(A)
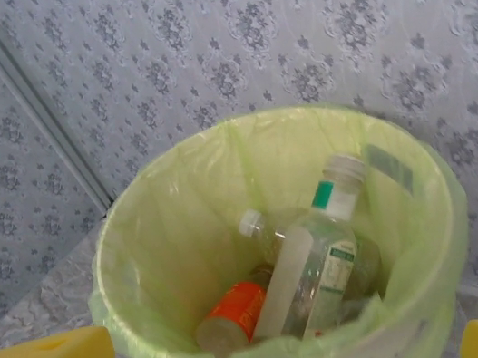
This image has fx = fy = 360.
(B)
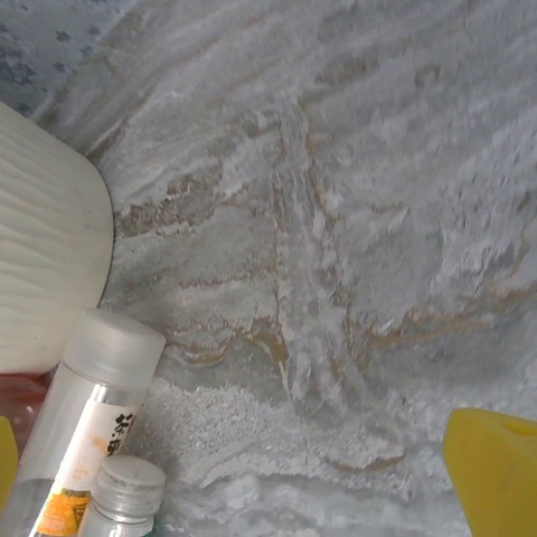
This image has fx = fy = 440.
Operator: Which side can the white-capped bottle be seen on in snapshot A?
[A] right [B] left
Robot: A
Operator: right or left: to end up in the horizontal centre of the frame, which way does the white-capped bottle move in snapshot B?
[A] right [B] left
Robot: A
